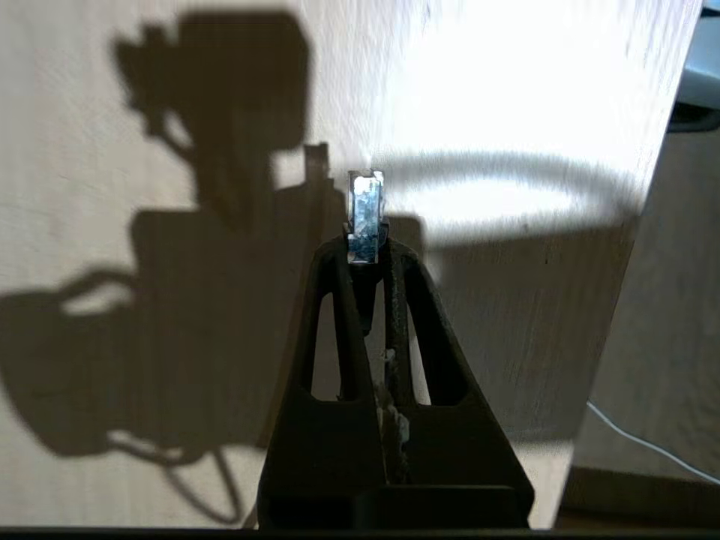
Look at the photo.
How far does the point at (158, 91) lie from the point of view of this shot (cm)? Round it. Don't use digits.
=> nineteen centimetres
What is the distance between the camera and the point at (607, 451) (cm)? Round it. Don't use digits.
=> one hundred five centimetres
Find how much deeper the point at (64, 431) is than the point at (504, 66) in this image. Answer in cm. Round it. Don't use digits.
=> seven centimetres
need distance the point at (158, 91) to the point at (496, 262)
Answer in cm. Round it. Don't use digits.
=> fifteen centimetres
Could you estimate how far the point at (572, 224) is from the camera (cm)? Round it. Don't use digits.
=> twenty centimetres
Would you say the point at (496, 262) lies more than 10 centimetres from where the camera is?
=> yes
